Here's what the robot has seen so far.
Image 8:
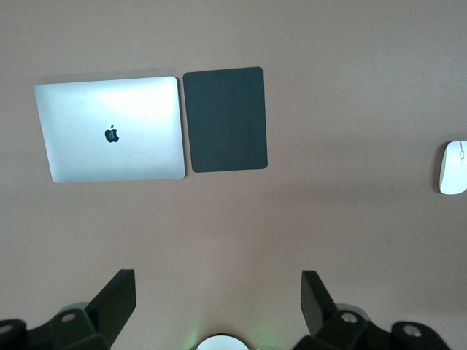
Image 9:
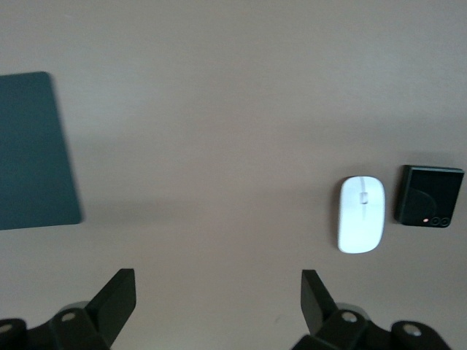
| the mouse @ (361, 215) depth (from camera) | 37.4 cm |
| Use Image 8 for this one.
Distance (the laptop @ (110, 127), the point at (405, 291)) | 76.9 cm |
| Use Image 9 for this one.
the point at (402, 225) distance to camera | 39.9 cm |
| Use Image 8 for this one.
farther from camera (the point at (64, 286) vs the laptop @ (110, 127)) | the point at (64, 286) |
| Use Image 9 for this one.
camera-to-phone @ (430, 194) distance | 38.1 cm |
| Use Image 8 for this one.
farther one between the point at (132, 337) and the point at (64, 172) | the point at (132, 337) |
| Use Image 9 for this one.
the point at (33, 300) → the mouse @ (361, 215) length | 50.3 cm |
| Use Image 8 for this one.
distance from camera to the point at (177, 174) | 61.6 cm |
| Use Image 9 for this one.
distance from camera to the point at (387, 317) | 43.8 cm |
